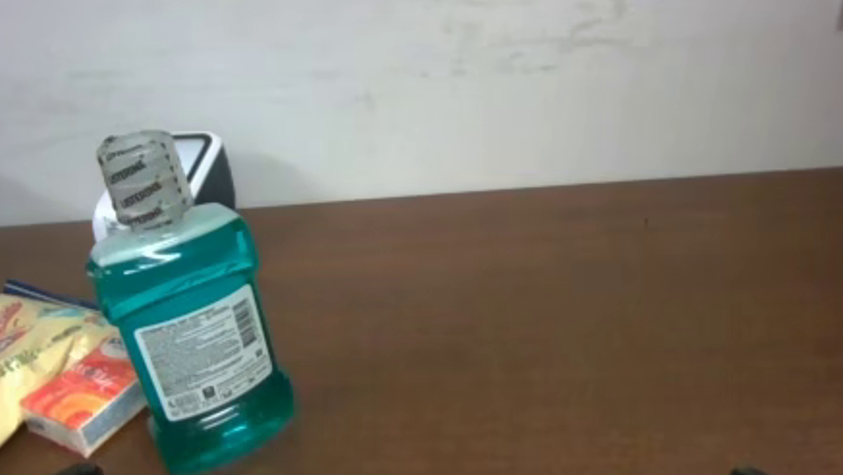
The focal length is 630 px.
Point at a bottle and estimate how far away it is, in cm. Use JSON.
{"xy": [170, 269], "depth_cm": 27.9}
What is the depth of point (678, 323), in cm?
40.6
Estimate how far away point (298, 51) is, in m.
0.569
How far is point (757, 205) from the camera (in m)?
0.542
